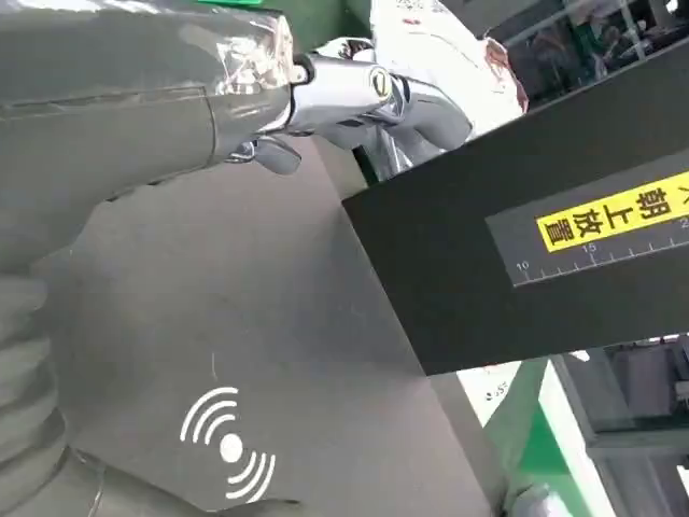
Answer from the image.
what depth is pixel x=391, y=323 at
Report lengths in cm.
~37.1 centimetres
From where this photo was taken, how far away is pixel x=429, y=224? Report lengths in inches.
~13.1 inches
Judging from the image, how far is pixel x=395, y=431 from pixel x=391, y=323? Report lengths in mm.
~81 millimetres
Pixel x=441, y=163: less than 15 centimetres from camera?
no
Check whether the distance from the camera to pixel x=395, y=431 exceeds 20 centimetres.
yes
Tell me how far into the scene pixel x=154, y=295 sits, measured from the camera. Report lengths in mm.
~218 millimetres
